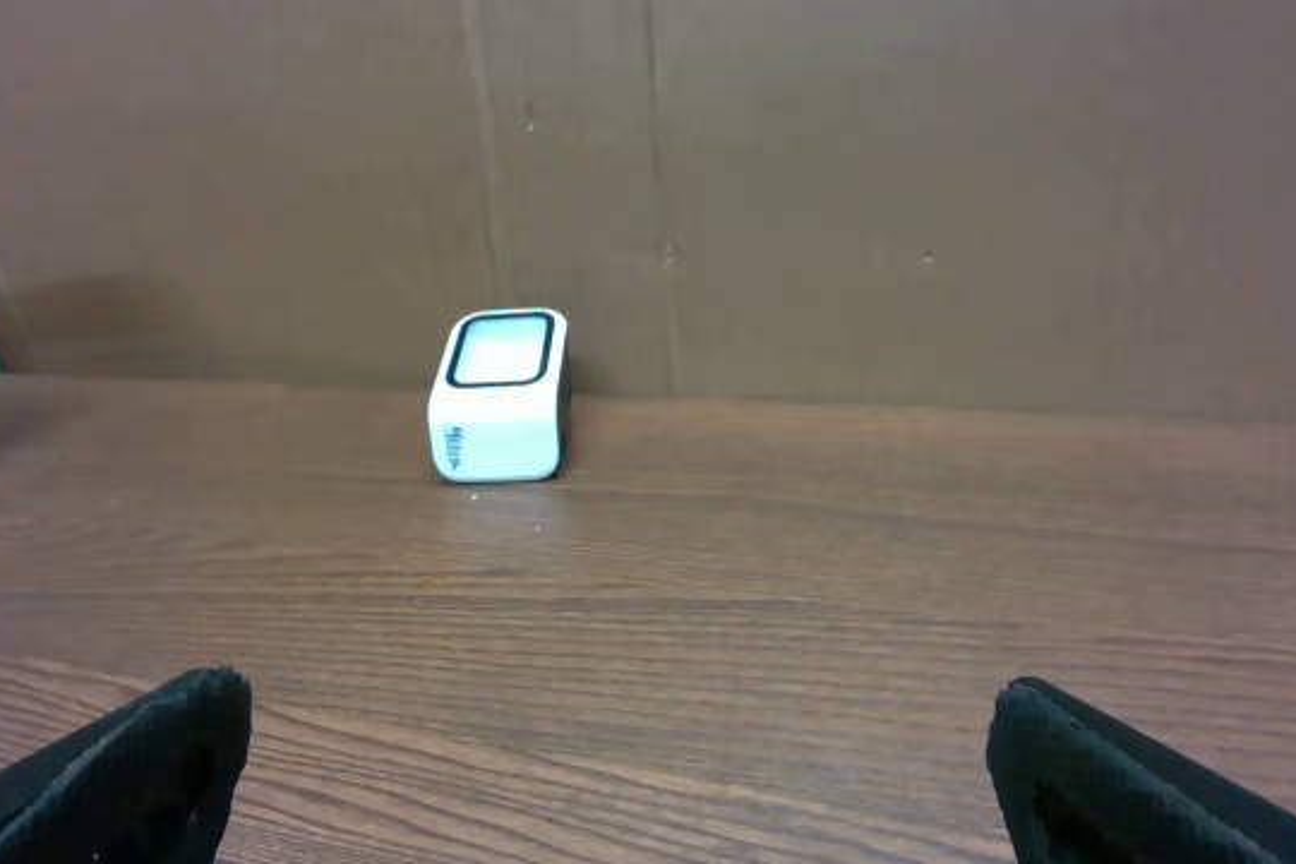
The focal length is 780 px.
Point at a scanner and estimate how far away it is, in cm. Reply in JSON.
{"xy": [502, 394], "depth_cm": 52.5}
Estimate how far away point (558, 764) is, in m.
0.319
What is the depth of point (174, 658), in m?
0.398
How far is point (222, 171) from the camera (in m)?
0.700
